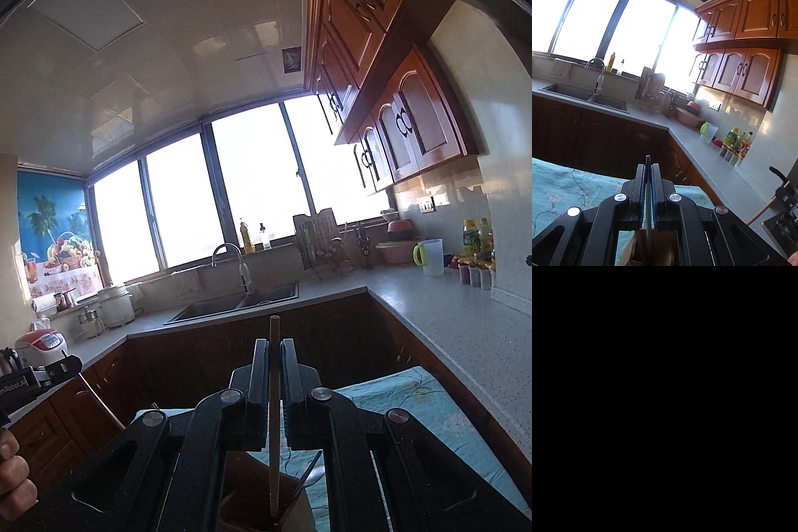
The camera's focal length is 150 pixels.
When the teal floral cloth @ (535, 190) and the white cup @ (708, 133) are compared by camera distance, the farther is the white cup.
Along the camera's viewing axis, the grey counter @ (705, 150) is 1108 millimeters out.
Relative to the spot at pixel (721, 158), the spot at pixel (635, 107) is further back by 425 millimeters.
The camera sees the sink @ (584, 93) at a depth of 1305 millimeters.
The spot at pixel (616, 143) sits 1199 millimeters from the camera.
